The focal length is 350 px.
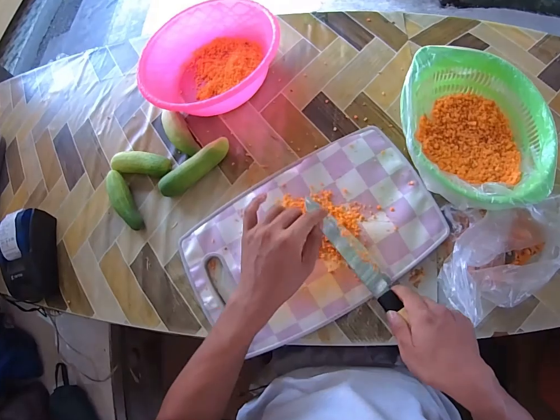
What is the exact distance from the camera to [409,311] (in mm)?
340

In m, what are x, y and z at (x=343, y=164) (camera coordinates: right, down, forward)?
(0.091, -0.067, 0.495)

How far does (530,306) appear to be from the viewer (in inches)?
15.99

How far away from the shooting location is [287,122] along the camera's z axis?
21.57 inches

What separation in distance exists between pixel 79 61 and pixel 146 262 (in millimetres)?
561

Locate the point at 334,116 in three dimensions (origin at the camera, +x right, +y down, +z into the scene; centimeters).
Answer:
(8.7, -15.2, 53.8)

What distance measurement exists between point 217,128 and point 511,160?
0.469m

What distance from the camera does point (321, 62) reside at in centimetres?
56.7

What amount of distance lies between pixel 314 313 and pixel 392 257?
0.426ft

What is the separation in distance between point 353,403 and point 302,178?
0.315 metres

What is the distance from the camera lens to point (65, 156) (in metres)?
0.619

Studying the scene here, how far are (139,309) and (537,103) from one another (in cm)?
67.6

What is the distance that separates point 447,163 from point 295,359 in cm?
38.1

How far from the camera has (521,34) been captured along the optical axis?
52.4 centimetres

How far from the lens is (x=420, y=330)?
31.5 centimetres

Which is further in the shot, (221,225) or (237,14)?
(237,14)

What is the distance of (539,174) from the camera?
0.340 meters

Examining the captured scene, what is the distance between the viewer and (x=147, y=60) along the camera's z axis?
0.542m

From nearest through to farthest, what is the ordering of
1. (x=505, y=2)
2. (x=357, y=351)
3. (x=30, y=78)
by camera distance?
(x=357, y=351) → (x=30, y=78) → (x=505, y=2)

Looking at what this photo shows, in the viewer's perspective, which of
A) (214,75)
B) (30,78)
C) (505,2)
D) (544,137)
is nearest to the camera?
(544,137)

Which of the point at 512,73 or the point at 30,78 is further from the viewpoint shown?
the point at 30,78

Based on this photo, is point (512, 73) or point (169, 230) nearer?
point (512, 73)

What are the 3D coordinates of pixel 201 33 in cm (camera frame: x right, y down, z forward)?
(-15.9, -34.3, 60.0)
